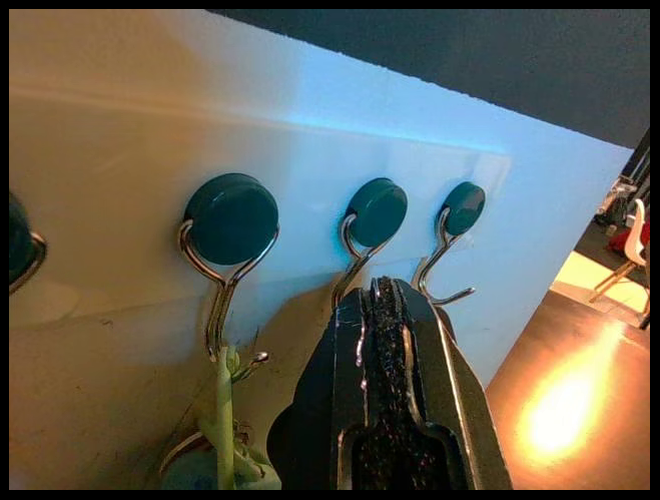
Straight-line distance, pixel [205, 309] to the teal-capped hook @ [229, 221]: 0.024 m.
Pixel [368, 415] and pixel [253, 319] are 0.042 m apart.
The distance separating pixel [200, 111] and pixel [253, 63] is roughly 0.013 m.
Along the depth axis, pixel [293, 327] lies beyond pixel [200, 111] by 0.041 m.
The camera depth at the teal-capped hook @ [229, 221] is 0.075 m.
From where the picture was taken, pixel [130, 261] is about 0.073 m away.
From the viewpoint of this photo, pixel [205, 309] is 0.089 m away.
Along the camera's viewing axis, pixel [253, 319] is 0.098 m out.
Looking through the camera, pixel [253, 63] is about 0.070 m away.
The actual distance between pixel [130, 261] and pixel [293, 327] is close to 0.048 m.
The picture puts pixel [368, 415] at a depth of 0.066 m.
